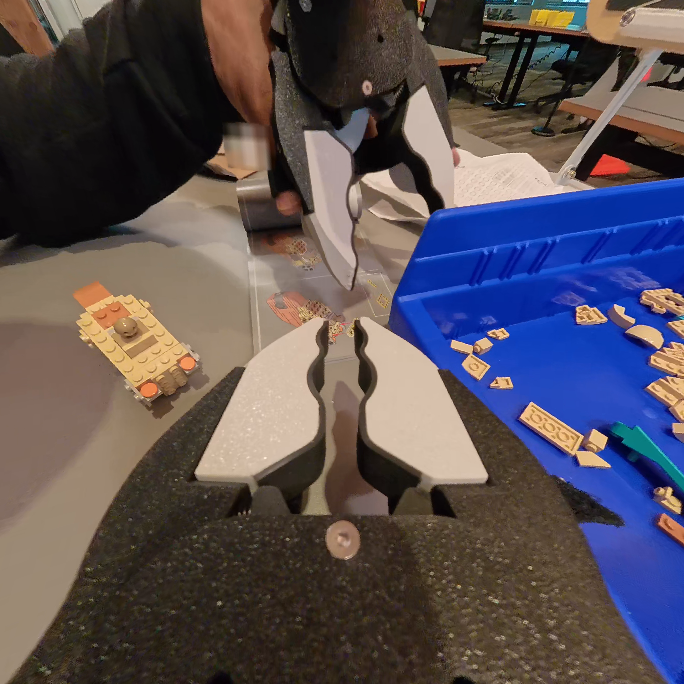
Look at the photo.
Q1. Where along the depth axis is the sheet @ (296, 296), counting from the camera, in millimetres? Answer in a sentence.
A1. From where the picture was taken, the sheet @ (296, 296) is about 252 millimetres away.

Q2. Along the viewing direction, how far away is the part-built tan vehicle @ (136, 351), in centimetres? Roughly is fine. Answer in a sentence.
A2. The estimated depth of the part-built tan vehicle @ (136, 351) from the camera is 16 centimetres.

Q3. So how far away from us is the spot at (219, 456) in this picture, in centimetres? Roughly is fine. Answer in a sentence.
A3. The camera is separated from the spot at (219, 456) by 7 centimetres.

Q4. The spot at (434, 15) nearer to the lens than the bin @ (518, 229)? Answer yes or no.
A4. No.

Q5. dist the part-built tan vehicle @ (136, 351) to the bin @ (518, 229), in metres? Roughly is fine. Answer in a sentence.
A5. The part-built tan vehicle @ (136, 351) and the bin @ (518, 229) sit about 0.23 metres from each other.

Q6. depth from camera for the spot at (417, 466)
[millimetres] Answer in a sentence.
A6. The spot at (417, 466) has a depth from the camera of 66 millimetres.

